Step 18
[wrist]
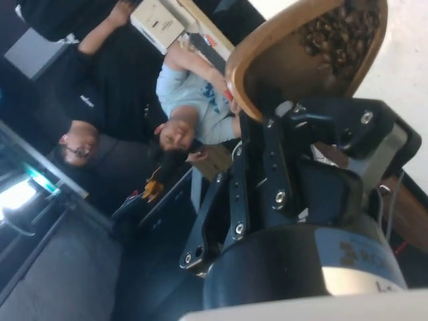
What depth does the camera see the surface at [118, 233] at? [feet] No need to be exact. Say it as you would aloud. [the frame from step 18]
Fifteen feet.
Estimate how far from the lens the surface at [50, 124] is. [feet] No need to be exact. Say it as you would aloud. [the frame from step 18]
Fourteen feet.
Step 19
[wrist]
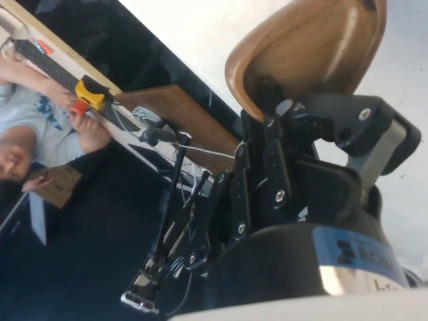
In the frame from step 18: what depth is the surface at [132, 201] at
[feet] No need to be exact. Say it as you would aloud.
Eleven feet.
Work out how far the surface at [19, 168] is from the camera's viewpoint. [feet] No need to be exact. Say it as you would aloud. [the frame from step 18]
Thirteen feet.
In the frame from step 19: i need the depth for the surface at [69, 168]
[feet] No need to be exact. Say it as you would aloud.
Eleven feet.
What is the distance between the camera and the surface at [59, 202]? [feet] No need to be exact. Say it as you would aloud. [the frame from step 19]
Ten feet.
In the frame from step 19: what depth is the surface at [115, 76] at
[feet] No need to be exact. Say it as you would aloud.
Four feet.
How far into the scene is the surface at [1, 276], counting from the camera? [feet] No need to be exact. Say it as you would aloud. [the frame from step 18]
Nine feet.
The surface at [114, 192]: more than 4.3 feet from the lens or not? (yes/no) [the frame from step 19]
Yes.
